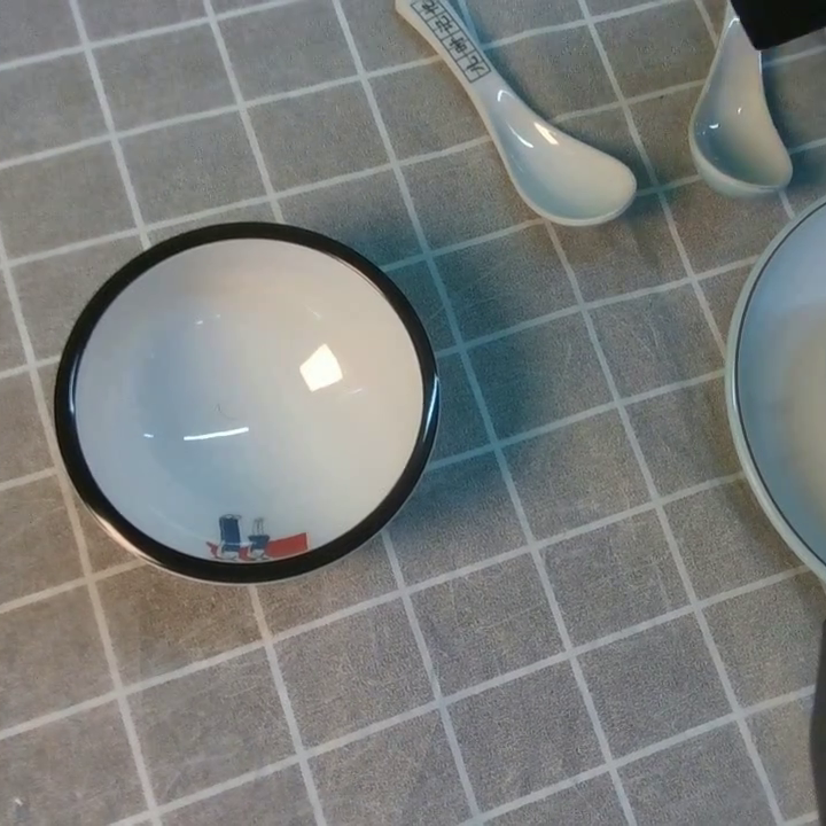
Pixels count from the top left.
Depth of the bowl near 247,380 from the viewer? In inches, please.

approx. 13.7in

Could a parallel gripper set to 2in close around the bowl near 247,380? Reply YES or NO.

NO

